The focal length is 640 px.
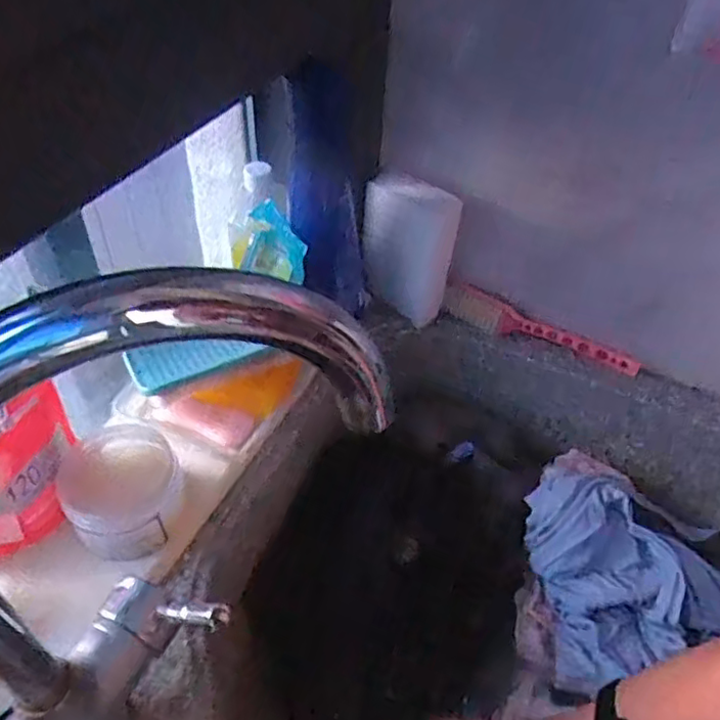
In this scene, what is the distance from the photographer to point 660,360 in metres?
0.640

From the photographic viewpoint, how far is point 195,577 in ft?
1.573

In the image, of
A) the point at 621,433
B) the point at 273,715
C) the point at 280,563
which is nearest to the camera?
the point at 273,715

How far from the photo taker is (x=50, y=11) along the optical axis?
0.648m

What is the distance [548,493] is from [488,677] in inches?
7.10

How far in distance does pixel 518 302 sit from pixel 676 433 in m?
0.207

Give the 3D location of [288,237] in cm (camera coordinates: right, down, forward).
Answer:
(-6.6, -11.3, 59.2)

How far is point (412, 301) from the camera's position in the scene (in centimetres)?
67.6

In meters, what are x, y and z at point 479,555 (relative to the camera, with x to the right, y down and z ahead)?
(0.117, 0.192, 0.627)

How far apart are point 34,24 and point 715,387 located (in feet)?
2.553

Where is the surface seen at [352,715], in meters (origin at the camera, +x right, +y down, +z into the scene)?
(-0.007, 0.310, 0.557)

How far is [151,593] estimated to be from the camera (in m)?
0.400

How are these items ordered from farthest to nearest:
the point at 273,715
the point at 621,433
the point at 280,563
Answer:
the point at 621,433 → the point at 280,563 → the point at 273,715

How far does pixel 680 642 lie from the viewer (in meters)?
0.562

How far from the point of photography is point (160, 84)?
70.7cm

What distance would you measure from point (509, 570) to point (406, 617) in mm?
110

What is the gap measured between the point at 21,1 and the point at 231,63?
0.689 ft

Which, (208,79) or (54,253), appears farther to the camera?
(208,79)

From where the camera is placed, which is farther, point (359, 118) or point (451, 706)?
point (359, 118)

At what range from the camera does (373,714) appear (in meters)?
0.559

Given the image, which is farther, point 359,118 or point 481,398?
point 481,398

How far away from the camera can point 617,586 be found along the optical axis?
60.1cm

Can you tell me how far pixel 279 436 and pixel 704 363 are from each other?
1.388 feet
